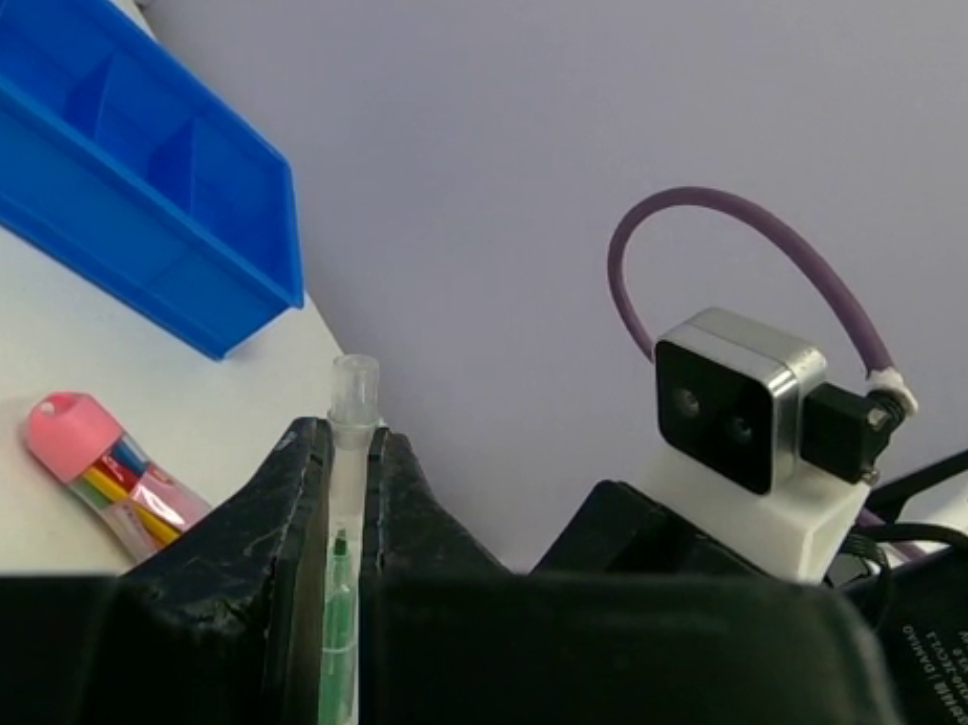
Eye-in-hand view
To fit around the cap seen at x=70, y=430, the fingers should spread 0.04m.
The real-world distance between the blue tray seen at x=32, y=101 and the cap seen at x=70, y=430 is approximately 0.19m.
